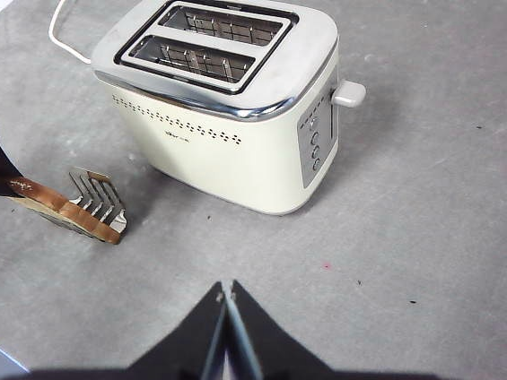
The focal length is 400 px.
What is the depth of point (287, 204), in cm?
45.1
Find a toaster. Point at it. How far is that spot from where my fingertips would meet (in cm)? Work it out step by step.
Where the fingertips would meet: at (230, 310), depth ~ 12.3 cm
Toaster: at (220, 134), depth ~ 37.6 cm
Ahead = object depth - fingertip depth = 37.6 - 12.3 = 25.3 cm
Right of the fingertips ~ -0.7 cm
Down from the fingertips ~ -10.3 cm
Total distance = sqrt(ahead**2 + right**2 + down**2) = sqrt(25.3**2 + (-0.7)**2 + (-10.3)**2) = 27.3 cm
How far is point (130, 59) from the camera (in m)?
0.412
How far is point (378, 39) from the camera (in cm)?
60.7
